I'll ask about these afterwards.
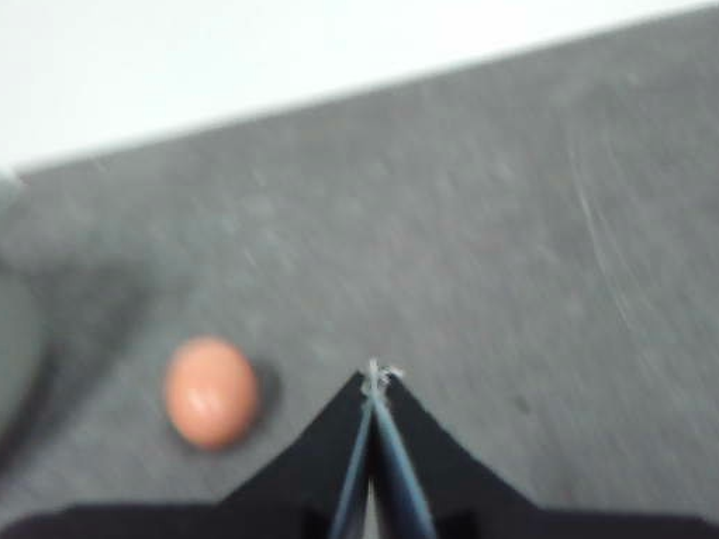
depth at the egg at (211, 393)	31 cm.
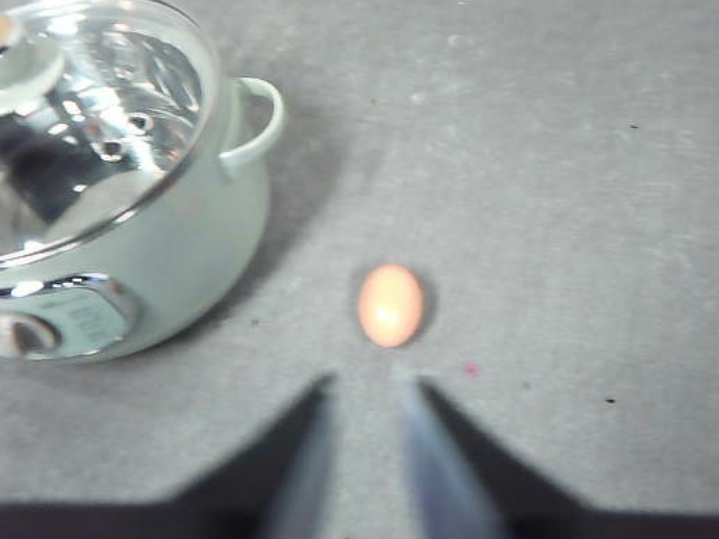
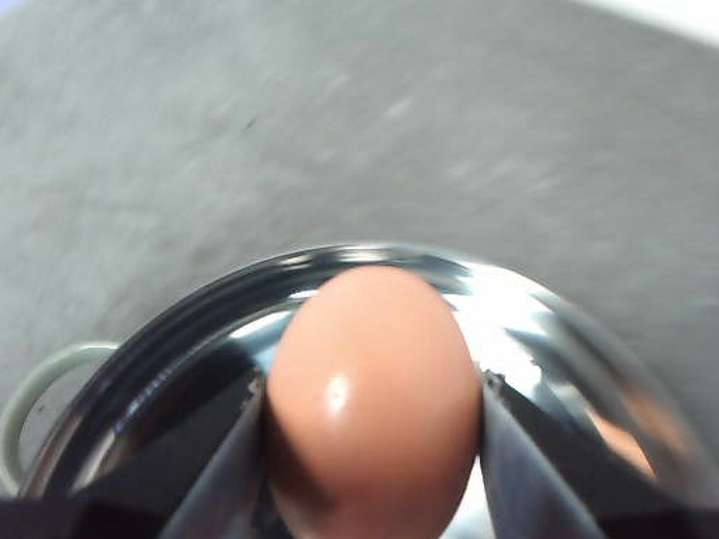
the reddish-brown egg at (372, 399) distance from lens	11 cm.
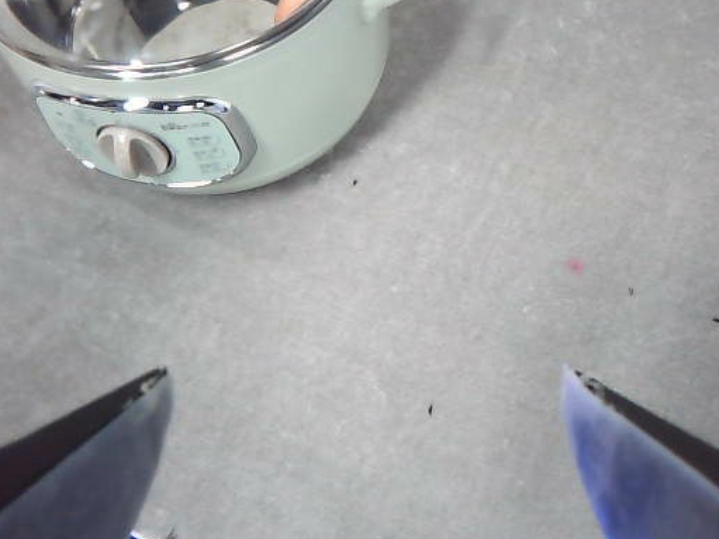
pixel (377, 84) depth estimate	43 cm.
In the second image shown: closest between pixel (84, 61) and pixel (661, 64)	Pixel (84, 61).
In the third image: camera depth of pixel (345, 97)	50 cm.
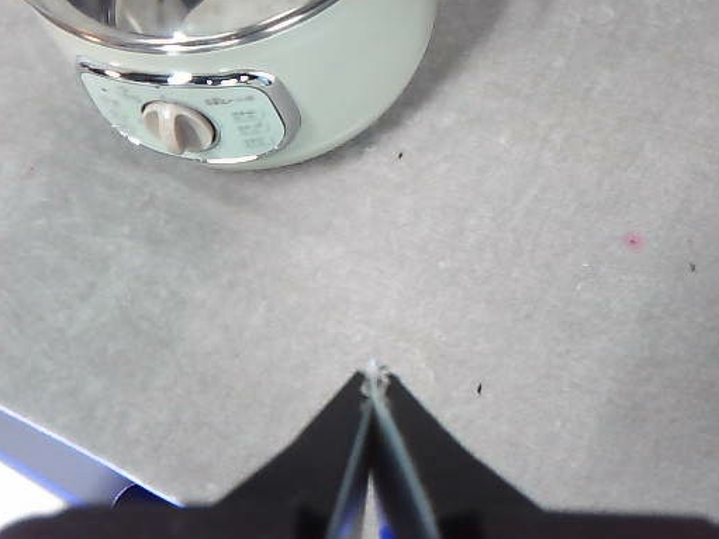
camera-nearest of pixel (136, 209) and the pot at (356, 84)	The pot at (356, 84).
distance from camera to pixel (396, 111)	44 cm.
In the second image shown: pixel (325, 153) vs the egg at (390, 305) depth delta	13 cm.
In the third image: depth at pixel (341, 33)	55 cm.
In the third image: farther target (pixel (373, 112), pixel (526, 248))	Pixel (373, 112).
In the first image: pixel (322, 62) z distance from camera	72 cm.
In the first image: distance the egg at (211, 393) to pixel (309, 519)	26 cm.
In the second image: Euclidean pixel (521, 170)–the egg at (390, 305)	18 cm.
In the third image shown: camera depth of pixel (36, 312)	44 cm.
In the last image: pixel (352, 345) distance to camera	39 cm.
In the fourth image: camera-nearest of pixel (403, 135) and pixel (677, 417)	Pixel (677, 417).
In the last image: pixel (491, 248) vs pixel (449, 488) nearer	Pixel (449, 488).
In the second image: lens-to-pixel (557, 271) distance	45 cm.
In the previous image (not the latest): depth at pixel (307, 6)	33 cm.
